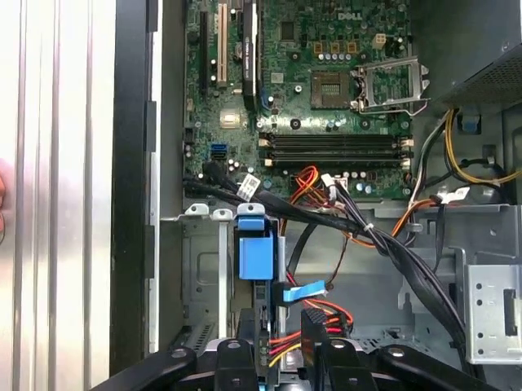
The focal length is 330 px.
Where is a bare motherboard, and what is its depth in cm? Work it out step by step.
Location: (296, 85)
Edge pixels: (186, 95), (412, 100)
Apparent span = √((412 − 186)² + (100 − 95)²) = 226 px
Actual span ≈ 23.7 cm
Depth = focal length × actual span / apparent span = 330 × 23.7 / 226 = 34.6 cm
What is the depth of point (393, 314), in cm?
35.7
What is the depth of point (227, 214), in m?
0.204
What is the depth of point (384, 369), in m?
0.107
